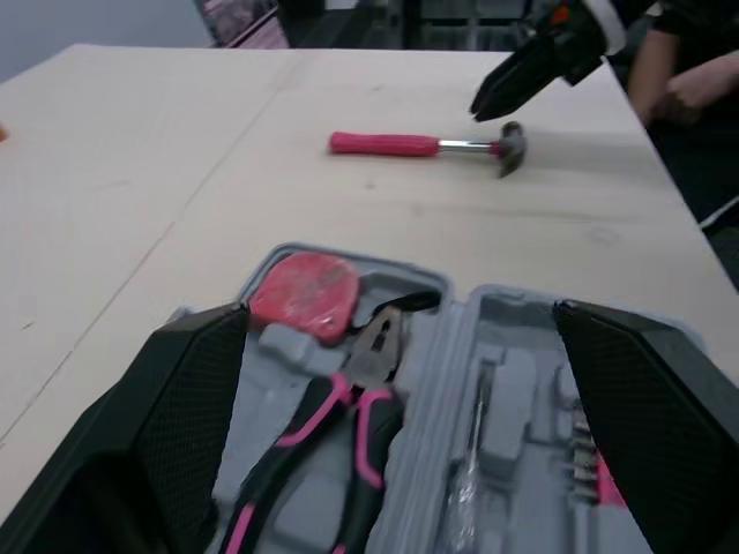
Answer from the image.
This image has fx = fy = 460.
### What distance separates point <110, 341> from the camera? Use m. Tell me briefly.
0.280 m.

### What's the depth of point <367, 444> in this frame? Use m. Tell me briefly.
Approximately 0.200 m.

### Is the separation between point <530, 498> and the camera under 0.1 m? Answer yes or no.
No.

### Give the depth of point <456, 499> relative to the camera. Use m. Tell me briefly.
Estimated at 0.193 m.

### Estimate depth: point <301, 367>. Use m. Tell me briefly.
I'd say 0.239 m.

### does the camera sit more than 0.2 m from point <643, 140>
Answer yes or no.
Yes.

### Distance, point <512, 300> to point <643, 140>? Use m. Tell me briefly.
They're about 0.279 m apart.

